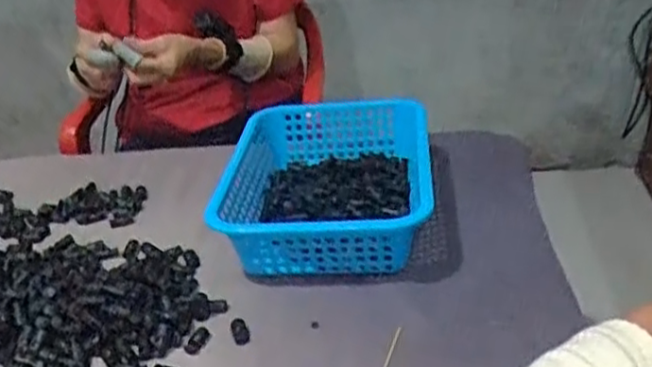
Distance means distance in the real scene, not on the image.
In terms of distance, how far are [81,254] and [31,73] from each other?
1.320 m

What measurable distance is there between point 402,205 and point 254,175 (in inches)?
7.56

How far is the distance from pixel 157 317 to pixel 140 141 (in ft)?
2.048

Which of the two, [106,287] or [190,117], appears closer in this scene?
[106,287]

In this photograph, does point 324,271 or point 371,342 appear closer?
point 371,342

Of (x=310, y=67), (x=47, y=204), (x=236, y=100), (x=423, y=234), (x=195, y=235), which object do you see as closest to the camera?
(x=423, y=234)

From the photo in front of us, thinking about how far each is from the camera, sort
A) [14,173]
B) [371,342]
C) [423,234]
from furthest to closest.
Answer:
[14,173] → [423,234] → [371,342]

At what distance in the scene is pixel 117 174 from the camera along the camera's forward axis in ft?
3.015

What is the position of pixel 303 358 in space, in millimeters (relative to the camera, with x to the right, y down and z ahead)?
(-19, 150, 579)

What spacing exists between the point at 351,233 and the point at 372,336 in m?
0.098

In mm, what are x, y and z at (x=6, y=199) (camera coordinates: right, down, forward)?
(-422, 21, 895)

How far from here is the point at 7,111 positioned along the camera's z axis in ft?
6.414

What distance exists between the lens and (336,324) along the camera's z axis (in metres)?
0.616

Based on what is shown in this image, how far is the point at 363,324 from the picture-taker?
1.994 ft

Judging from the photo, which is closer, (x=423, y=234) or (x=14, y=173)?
(x=423, y=234)

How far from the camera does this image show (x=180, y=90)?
3.619ft

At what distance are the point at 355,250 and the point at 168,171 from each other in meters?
0.347

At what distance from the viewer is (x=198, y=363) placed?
0.592 metres

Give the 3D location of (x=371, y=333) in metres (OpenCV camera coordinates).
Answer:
(0.040, 0.131, 0.594)

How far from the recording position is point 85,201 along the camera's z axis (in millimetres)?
856

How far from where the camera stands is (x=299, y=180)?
0.794 meters

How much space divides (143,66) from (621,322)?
0.797 meters

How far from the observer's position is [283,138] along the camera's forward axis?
2.916 ft
